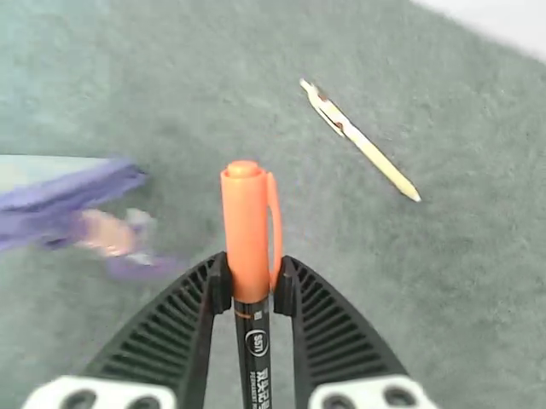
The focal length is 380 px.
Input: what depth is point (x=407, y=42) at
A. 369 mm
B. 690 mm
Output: A.
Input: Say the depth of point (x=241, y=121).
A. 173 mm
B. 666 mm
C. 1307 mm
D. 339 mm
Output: D.
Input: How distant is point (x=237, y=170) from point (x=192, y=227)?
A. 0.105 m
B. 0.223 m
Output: B.
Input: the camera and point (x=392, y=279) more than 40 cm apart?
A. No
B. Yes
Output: A.
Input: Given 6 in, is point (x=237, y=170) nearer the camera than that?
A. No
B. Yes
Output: B.
